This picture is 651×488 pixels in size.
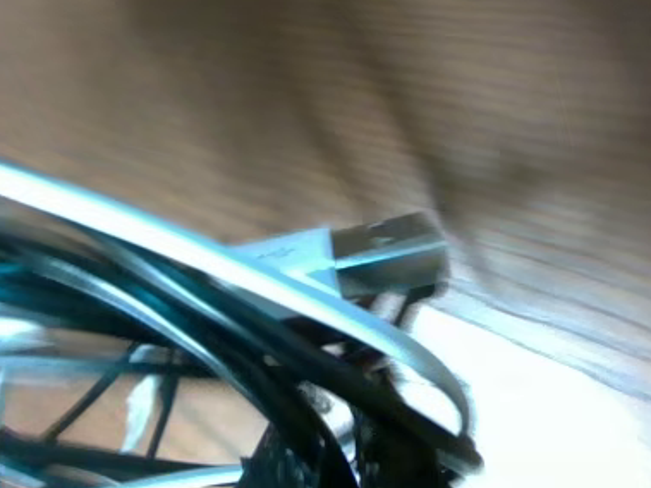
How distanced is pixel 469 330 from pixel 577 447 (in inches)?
1.78

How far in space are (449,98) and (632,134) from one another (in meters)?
0.054

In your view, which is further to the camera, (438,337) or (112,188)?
(112,188)

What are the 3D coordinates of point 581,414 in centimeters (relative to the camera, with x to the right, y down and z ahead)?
(7.5, 5.0, 16.3)

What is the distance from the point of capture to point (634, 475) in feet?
0.515

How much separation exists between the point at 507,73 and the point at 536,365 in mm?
88

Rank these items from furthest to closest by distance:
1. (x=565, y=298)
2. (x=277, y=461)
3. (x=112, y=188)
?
(x=112, y=188) > (x=565, y=298) > (x=277, y=461)

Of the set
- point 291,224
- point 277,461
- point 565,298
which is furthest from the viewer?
point 291,224

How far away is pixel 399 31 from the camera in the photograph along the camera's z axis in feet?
0.594

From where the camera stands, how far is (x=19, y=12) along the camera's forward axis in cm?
27.5

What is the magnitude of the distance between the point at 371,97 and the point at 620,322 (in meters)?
0.103

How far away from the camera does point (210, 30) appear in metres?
0.219

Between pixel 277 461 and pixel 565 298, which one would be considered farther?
pixel 565 298

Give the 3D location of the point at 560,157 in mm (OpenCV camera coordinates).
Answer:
(68, -25, 160)

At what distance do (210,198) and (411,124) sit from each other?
0.088m

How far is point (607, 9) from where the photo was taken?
0.151 meters

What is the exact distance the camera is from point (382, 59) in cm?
18.5

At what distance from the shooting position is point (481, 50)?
0.554 feet

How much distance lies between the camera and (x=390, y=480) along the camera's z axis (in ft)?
0.223

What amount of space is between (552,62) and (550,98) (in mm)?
10

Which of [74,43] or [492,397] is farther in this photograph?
[74,43]

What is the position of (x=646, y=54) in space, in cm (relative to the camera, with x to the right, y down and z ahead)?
(8.7, -5.1, 14.8)

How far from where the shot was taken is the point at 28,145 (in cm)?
27.9
